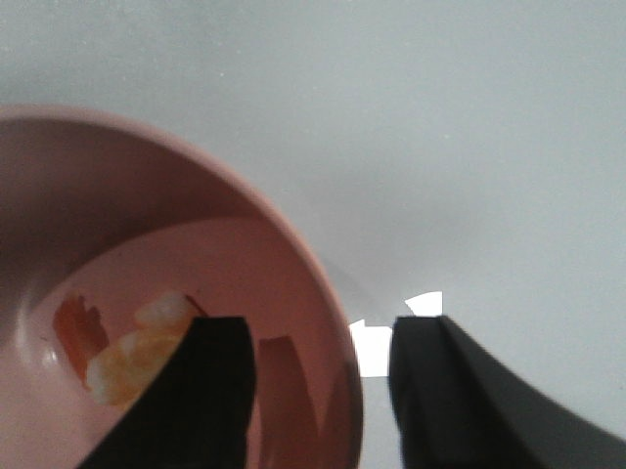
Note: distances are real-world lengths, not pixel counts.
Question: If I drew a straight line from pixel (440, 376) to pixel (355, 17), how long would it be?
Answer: It's about 119 mm.

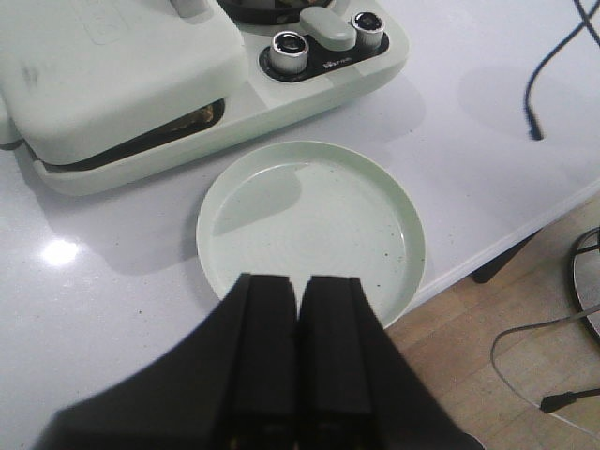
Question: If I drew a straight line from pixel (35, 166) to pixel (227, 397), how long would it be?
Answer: It's about 315 mm.

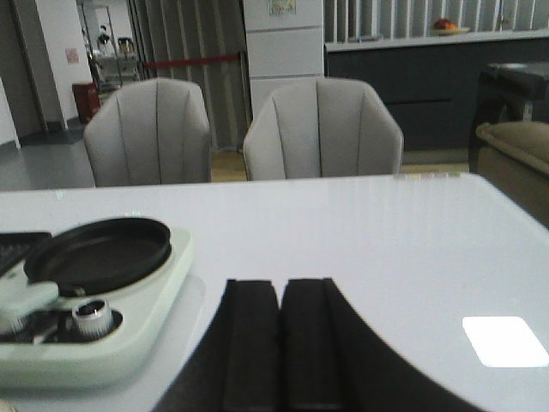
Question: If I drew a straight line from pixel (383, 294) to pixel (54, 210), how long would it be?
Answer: It's about 682 mm.

